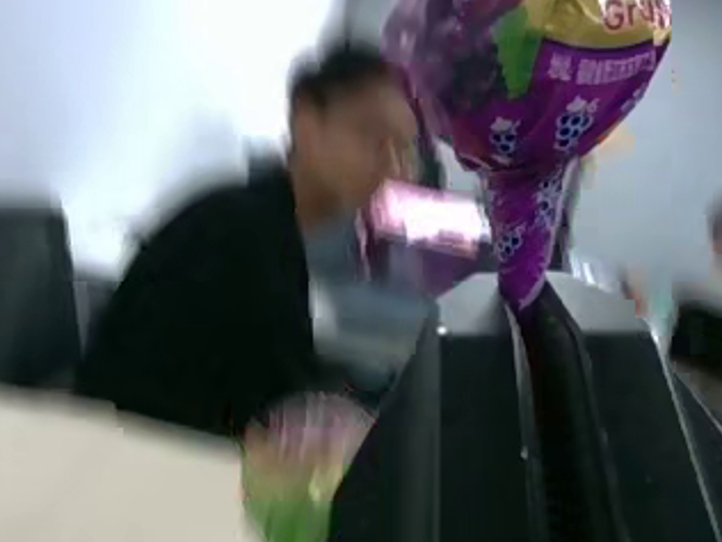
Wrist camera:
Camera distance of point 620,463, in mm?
about 63 mm

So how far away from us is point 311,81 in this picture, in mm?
about 1080 mm

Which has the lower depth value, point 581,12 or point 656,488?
point 656,488

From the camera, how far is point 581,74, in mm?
about 86 mm

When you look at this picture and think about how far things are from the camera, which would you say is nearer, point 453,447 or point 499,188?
point 453,447

